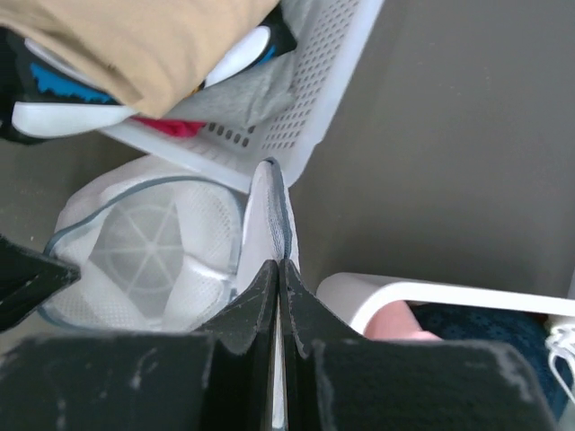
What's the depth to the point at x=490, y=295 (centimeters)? 25.5 centimeters
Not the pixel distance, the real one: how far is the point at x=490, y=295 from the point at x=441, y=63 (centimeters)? 29.7 centimeters
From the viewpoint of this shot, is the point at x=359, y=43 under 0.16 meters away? no
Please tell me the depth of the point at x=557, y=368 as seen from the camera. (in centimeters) 26.2 centimeters
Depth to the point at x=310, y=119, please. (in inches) 11.5 inches
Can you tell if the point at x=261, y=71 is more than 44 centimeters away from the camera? no
